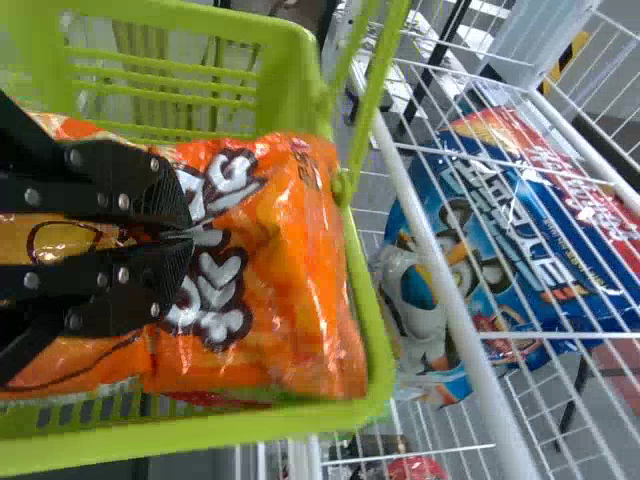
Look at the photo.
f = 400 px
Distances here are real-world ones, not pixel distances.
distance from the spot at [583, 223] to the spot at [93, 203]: 38.8cm.
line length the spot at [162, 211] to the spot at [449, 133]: 36.2cm.
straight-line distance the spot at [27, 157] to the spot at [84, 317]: 4.8cm.
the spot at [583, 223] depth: 35.7cm.
